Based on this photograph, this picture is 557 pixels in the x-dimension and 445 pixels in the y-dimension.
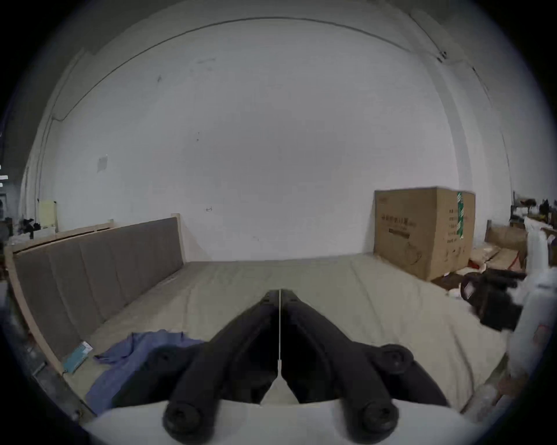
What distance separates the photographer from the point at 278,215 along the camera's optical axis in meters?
1.137

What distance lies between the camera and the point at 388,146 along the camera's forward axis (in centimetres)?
106.5

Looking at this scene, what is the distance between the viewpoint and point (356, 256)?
1.115 metres

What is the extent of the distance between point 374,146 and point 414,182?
49.9 centimetres

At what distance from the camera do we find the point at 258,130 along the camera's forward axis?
1.058 m

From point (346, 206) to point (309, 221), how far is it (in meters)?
0.296

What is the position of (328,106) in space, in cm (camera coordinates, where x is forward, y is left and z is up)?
(103.0, -38.1, 89.9)

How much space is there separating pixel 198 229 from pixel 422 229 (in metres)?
1.447

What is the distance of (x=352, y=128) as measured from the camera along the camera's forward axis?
1054 millimetres

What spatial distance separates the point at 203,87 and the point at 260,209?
1.182 m

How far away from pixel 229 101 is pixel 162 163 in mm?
724

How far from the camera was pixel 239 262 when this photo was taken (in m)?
1.137

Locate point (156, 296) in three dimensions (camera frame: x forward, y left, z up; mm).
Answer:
(608, 595, -359)

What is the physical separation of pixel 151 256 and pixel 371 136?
1723mm

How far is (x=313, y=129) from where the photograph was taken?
1.060 m

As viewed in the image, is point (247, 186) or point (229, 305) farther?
point (247, 186)

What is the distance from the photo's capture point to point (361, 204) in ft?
3.725

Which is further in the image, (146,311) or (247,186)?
(247,186)

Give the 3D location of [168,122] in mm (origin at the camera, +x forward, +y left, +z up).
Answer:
(1025, 936, 852)

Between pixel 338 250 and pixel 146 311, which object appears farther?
pixel 338 250

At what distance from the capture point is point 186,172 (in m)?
1.086
